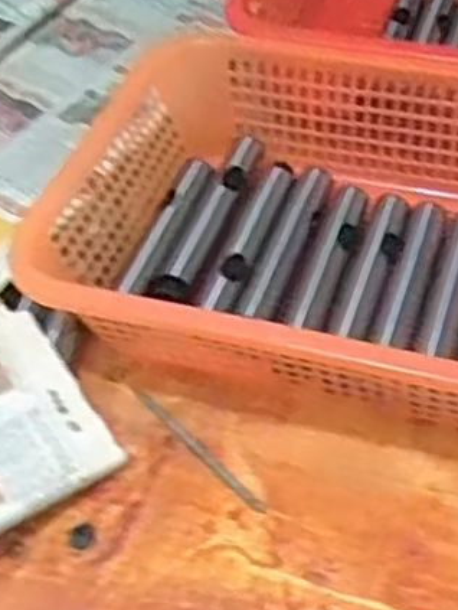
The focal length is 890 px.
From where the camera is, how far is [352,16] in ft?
2.73

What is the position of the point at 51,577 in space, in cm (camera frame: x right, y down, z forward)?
(-9.4, 14.5, 48.7)

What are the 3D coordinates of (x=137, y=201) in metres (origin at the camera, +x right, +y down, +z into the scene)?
(-0.061, -0.070, 0.619)

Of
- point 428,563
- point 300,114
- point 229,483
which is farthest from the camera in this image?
point 300,114

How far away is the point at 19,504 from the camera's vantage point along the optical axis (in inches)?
19.43

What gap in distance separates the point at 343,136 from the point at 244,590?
0.32m

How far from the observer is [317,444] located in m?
0.51

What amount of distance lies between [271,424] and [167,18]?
429mm

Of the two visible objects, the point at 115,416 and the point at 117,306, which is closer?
the point at 117,306

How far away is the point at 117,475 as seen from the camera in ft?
1.71

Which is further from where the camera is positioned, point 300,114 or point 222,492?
point 300,114

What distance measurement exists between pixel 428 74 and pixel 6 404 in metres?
0.34

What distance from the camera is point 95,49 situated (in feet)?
2.52

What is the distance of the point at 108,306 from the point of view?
0.49 meters

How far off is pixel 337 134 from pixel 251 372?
0.637 feet

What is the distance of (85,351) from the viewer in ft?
1.87

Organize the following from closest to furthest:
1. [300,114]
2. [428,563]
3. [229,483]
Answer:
[428,563] → [229,483] → [300,114]

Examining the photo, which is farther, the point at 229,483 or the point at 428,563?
the point at 229,483

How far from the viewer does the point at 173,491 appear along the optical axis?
0.51 meters

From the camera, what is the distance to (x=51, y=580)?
486 mm

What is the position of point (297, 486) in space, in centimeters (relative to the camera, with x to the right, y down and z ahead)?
(3.9, 10.2, 49.7)

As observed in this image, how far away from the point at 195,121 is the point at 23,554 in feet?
1.05

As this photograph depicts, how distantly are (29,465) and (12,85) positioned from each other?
0.33 metres
